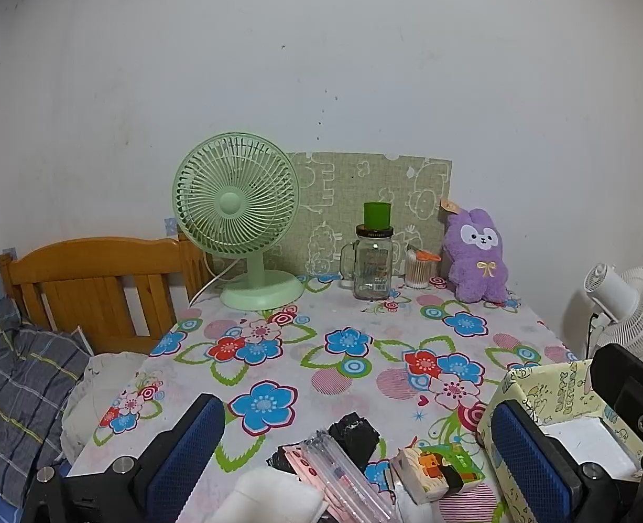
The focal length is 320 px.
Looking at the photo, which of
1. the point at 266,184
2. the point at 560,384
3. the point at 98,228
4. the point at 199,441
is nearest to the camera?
the point at 199,441

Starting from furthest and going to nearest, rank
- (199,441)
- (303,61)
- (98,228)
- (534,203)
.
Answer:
(98,228), (534,203), (303,61), (199,441)

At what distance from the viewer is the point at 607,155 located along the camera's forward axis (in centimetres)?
61.0

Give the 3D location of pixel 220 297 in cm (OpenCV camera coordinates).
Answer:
(-21.4, 7.0, 65.5)

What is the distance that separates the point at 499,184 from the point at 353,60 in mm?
447

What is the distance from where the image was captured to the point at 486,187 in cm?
68.6

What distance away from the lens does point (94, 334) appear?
82.7cm

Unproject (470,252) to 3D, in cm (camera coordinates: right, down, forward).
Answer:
(30.8, -2.5, 62.2)

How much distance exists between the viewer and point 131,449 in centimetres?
27.7

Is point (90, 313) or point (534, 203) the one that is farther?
point (90, 313)

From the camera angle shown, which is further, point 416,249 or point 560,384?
point 416,249

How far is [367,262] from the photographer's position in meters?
0.61

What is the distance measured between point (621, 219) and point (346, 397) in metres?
0.97

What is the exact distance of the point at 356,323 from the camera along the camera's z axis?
54.6 cm

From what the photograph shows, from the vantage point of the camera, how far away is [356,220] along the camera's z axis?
2.414 feet

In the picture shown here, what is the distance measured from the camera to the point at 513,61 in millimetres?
575

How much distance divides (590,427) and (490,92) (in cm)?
70.9

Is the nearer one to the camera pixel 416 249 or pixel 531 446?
pixel 531 446

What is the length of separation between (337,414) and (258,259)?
1.244ft

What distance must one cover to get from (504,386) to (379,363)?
0.689ft

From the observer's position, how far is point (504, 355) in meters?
0.43

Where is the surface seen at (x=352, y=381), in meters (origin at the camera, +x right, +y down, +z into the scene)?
(0.039, 0.156, 0.400)

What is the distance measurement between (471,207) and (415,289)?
245 millimetres
